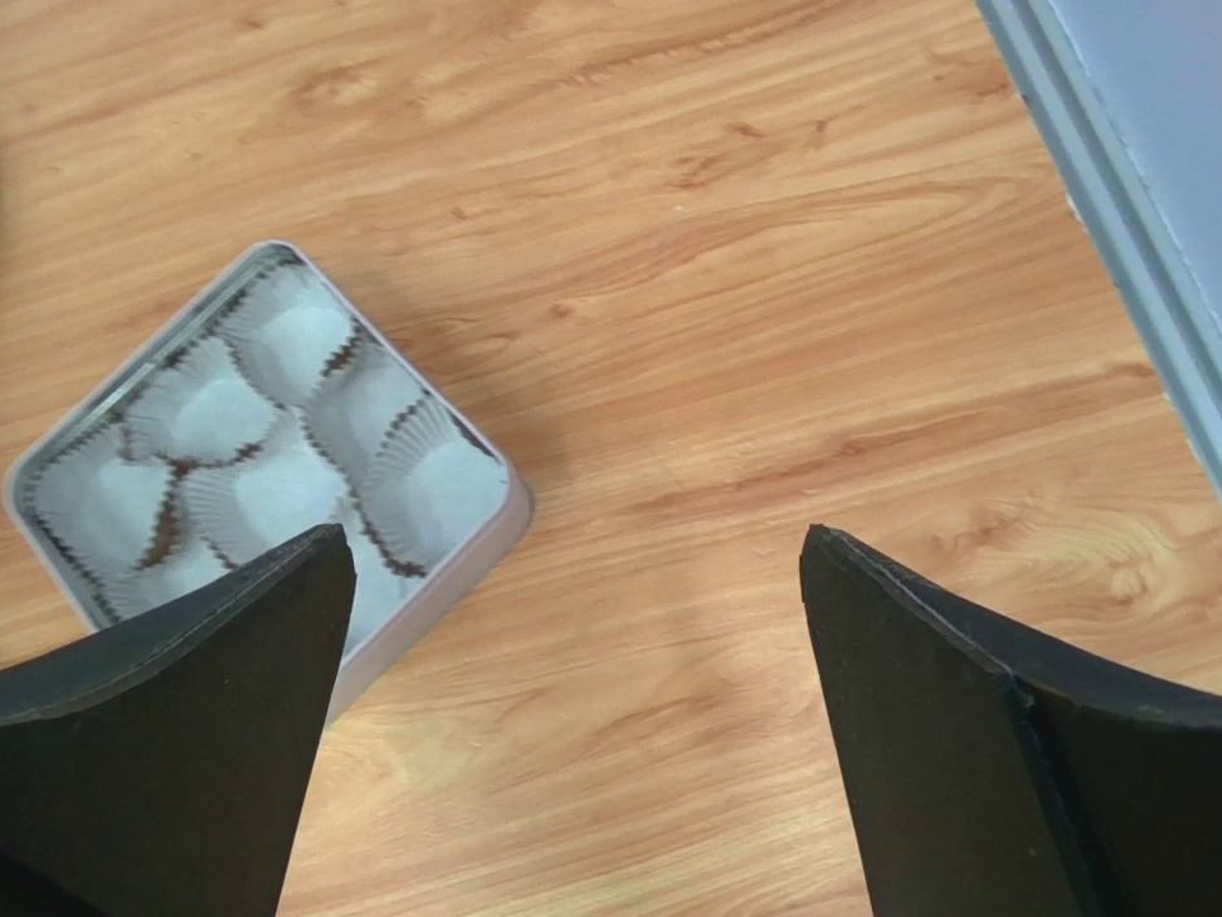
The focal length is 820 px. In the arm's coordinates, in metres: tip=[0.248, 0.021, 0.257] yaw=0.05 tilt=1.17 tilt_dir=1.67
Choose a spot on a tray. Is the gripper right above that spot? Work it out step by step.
Tray: at (266, 428)
Spot straight below the gripper: (642, 638)
Offset right in the image ~ -0.176 m
Offset up in the image ~ 0.098 m
Image right, in the arm's axes = (cos(yaw), sin(yaw)) = (cos(0.05), sin(0.05)) = (0.999, 0.050)
Image up, in the arm's axes = (-sin(yaw), cos(yaw)) = (-0.050, 0.999)
Move = offset right * image right + offset up * image up = -0.176 * (0.999, 0.050) + 0.098 * (-0.050, 0.999) = (-0.181, 0.089) m
New position = tip + move = (0.248, 0.021) + (-0.181, 0.089) = (0.067, 0.110) m
Length of the move = sqrt((-0.181)**2 + 0.089**2) = 0.202 m
Lined up (within 0.02 m)? 0.202 >= 0.02, so no
